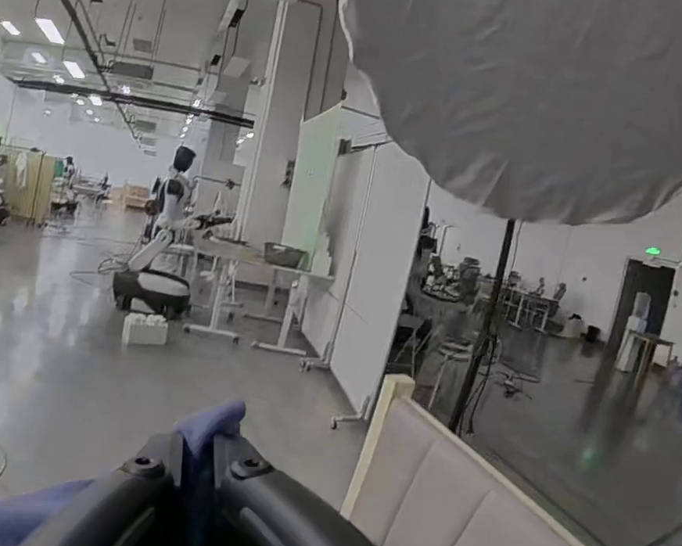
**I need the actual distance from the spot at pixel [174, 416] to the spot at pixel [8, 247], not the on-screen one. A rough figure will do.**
404 cm

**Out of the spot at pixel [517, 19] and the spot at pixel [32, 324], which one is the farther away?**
The spot at pixel [32, 324]

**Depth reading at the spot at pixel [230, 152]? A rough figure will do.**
644 cm

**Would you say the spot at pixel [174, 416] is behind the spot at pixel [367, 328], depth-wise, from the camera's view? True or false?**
False

